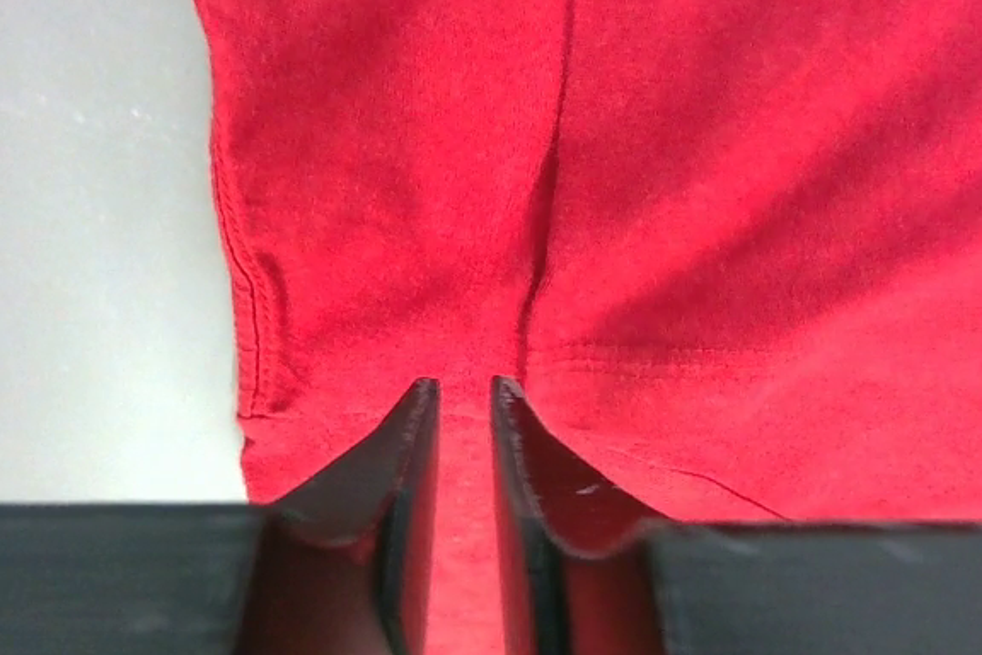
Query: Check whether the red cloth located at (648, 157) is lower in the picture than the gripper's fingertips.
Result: no
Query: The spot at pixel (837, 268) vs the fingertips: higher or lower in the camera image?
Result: higher
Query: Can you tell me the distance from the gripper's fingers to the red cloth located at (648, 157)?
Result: 0.066 meters
